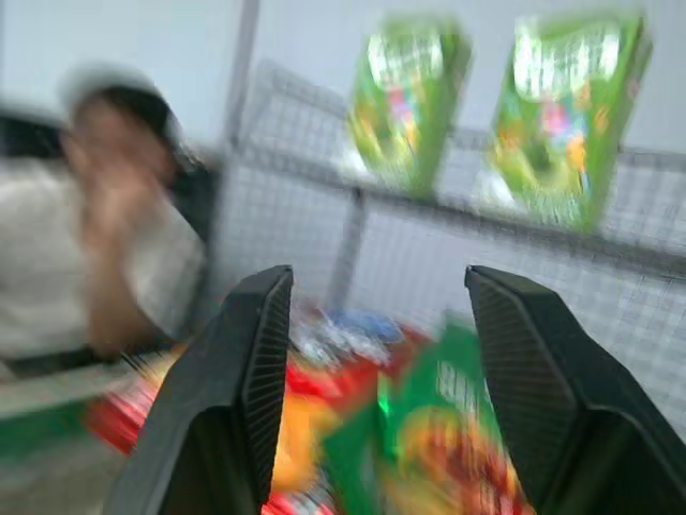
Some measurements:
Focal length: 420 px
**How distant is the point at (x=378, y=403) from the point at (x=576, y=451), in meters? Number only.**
0.145

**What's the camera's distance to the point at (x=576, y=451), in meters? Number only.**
0.062

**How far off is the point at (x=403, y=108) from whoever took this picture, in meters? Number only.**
0.266

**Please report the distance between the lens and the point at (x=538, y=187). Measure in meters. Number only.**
0.223

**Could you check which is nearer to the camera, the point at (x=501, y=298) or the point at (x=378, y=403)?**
point at (x=501, y=298)

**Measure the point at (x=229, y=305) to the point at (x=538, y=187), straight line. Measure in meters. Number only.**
0.198

